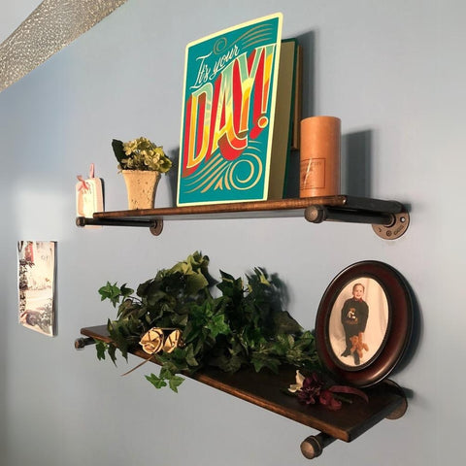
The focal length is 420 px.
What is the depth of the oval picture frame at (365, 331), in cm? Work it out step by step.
Opposite edges: (365, 260), (365, 387)
Real span ~ 20.8 cm
Apparent span = 387 - 260 = 127 px
Distance = focal length * real span / apparent span = 420 * 20.8 / 127 = 68.8 cm
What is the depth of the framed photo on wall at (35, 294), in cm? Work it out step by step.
Opposite edges: (36, 241), (36, 331)
Real span ~ 37.6 cm
Apparent span = 331 - 241 = 90 px
Distance = focal length * real span / apparent span = 420 * 37.6 / 90 = 175.5 cm
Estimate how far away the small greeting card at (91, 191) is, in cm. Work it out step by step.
Opposite edges: (90, 164), (92, 218)
Real span ~ 18.3 cm
Apparent span = sqrt((92 - 90)**2 + (218 - 164)**2) = 54 px
Distance = focal length * real span / apparent span = 420 * 18.3 / 54 = 142.3 cm
